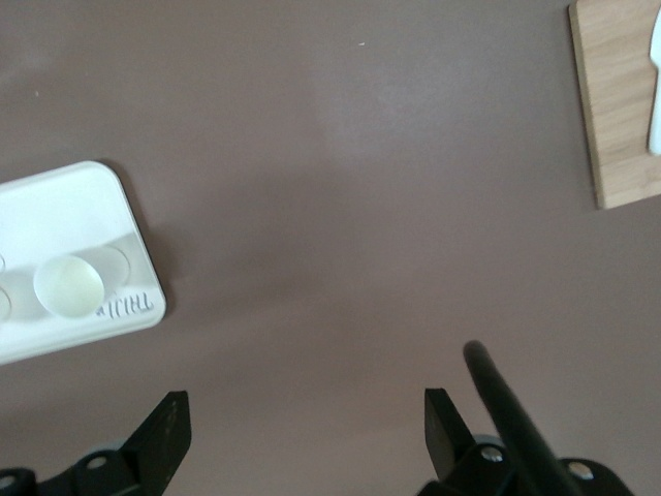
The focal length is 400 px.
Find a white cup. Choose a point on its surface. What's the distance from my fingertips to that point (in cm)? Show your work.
Where the fingertips would meet: pixel (306, 395), depth ≈ 16.4 cm
White cup: pixel (72, 283), depth ≈ 47.1 cm
Ahead = object depth − fingertip depth = 47.1 − 16.4 = 30.7 cm
Right of the fingertips ≈ -29.8 cm
Down from the fingertips ≈ -1.9 cm
Straight-line distance = √(ahead² + right² + down²) = √(30.7² + (-29.8)² + (-1.9)²) = 42.8 cm
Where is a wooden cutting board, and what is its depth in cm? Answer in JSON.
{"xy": [611, 30], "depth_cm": 43.3}
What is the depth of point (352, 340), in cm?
54.4
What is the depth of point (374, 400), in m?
0.57
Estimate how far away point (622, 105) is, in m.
0.45
